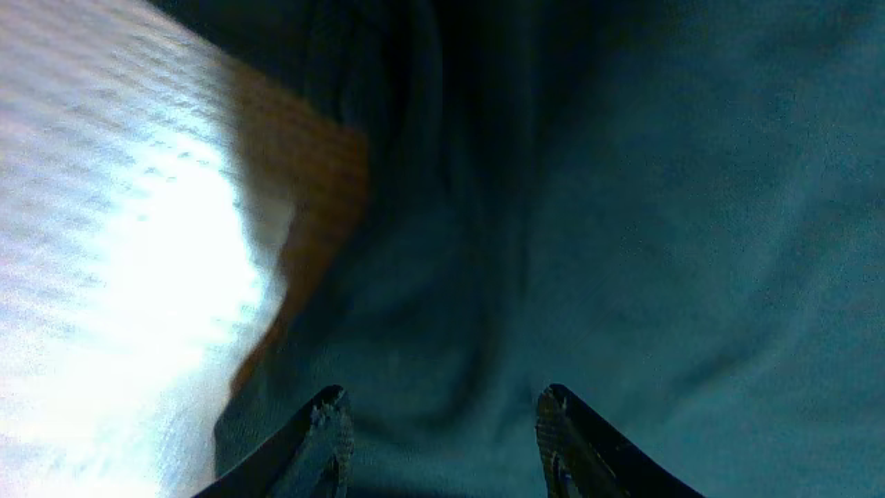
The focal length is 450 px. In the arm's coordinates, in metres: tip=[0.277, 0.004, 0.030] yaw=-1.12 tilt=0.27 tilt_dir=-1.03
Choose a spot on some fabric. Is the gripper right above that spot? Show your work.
Fabric: at (616, 246)
Going straight down, the gripper lands at: (402, 301)
Error right in the picture ≈ 0.070 m
Error up in the picture ≈ 0.011 m
Picture right, in the arm's axes = (cos(yaw), sin(yaw)) = (cos(-1.12), sin(-1.12)) = (0.436, -0.900)
Picture up, in the arm's axes = (-sin(yaw), cos(yaw)) = (0.900, 0.436)
Move = error right × picture right + error up × picture up = 0.070 × (0.436, -0.900) + 0.011 × (0.900, 0.436) = (0.040, -0.058) m
Goal = tip + move = (0.277, 0.004) + (0.040, -0.058) = (0.317, -0.054) m
Length of the move = √(0.040² + (-0.058)²) = 0.070 m
Lined up (within 0.02 m)? 0.070 ≥ 0.02, so no
